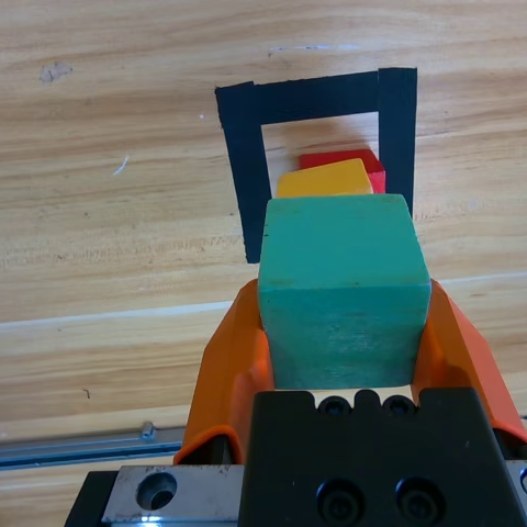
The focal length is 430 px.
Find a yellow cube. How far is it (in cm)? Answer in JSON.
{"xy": [339, 178], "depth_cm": 18.3}
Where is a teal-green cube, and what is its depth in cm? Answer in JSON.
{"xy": [345, 284], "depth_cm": 10.0}
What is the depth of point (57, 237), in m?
0.255
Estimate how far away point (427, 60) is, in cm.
21.5
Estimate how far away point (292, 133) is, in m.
0.231
